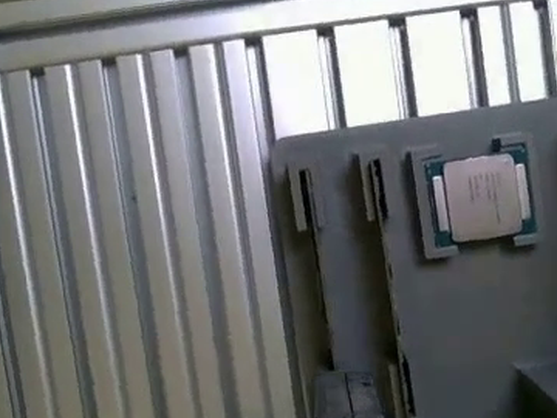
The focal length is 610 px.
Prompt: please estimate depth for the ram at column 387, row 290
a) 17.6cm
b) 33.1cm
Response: b) 33.1cm

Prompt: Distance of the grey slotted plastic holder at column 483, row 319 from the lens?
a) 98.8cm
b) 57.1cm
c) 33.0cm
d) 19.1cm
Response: c) 33.0cm

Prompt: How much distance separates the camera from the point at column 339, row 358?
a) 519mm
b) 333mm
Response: b) 333mm

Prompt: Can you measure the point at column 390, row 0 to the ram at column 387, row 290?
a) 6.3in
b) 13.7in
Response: a) 6.3in

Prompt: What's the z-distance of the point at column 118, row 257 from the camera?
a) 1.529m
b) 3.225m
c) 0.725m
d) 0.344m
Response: d) 0.344m

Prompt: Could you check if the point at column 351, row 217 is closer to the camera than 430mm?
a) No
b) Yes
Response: b) Yes

